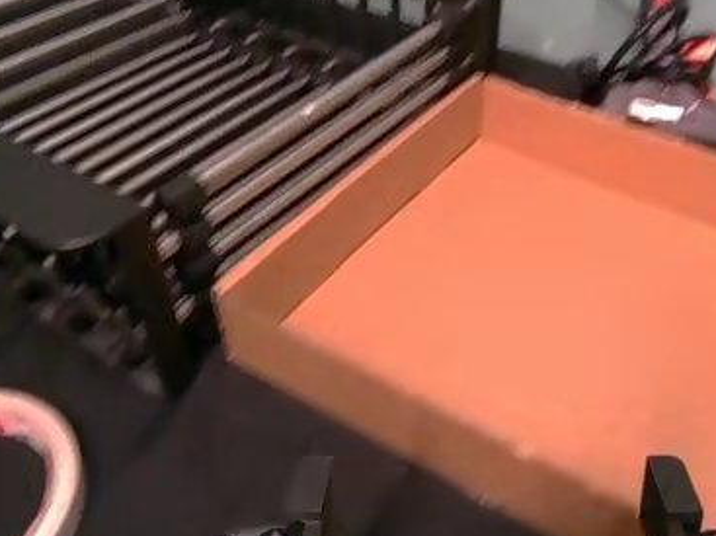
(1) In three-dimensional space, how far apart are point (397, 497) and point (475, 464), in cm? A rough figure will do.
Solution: 3 cm
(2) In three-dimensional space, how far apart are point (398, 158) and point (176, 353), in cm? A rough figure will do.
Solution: 14 cm
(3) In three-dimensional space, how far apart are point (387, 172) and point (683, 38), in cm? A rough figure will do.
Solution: 19 cm
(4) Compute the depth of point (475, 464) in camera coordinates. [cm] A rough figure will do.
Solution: 25 cm
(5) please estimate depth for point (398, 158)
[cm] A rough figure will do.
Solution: 36 cm
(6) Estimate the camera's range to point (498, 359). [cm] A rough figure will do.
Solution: 31 cm
